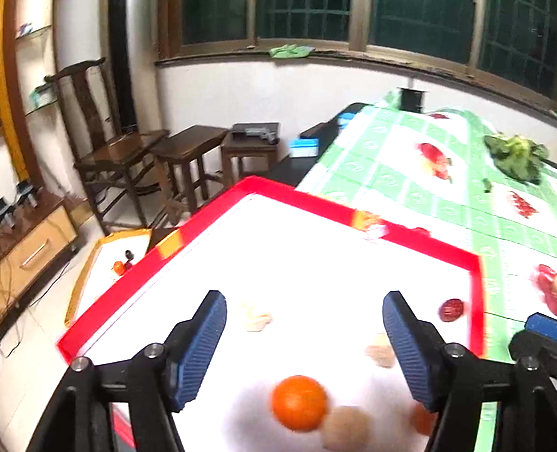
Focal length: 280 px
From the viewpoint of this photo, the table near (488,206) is 337 mm away.
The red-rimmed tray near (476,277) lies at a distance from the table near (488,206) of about 208 mm.
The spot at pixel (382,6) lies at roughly 1070 mm from the camera.
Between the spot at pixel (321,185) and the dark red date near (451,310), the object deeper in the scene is the spot at pixel (321,185).
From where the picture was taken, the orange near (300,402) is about 123 mm away.
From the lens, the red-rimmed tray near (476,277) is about 205 mm away.
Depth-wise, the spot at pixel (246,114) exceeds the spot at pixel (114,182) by 267 mm.
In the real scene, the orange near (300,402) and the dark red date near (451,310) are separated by 144 mm, point to point.
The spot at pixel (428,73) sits 1053 mm from the camera.
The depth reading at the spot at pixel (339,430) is 112 mm.
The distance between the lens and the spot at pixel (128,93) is 1343 mm.
